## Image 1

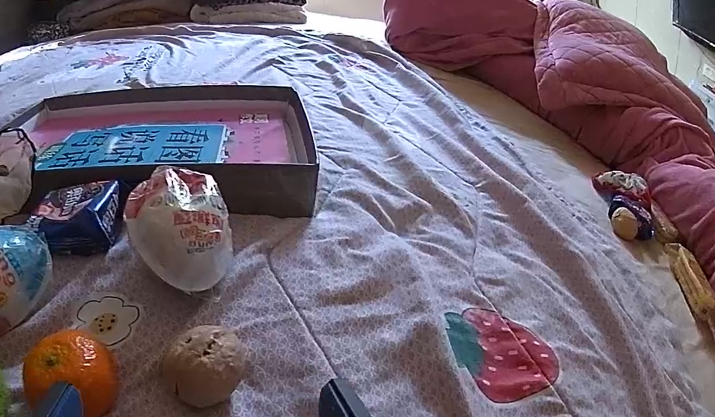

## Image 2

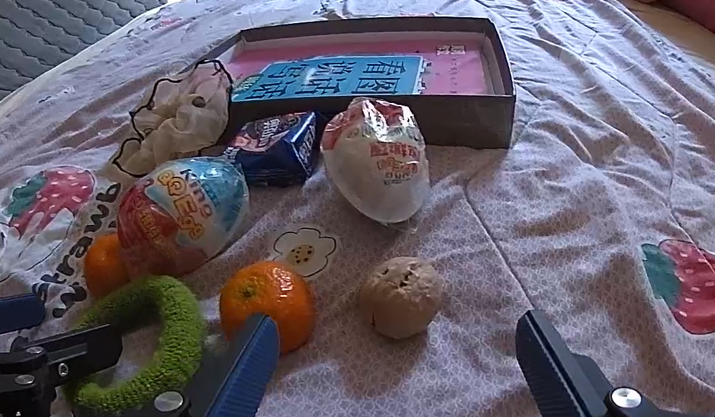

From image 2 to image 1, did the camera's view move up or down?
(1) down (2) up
(2)
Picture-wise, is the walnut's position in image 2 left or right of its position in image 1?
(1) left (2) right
(2)
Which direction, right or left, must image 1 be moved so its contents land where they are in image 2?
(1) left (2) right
(2)
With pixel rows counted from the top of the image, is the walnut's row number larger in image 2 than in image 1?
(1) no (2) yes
(1)
